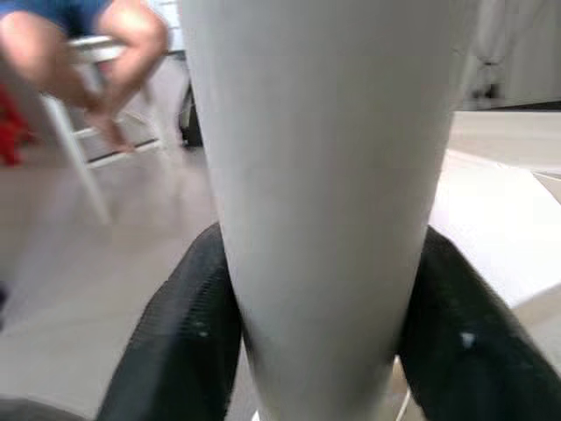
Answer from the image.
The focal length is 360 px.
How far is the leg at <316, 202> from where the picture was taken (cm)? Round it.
5
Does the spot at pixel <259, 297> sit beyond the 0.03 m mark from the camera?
yep
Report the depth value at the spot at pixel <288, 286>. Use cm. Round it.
6
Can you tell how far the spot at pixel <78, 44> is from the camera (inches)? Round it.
37
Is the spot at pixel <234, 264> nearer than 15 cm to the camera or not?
yep
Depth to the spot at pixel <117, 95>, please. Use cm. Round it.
102
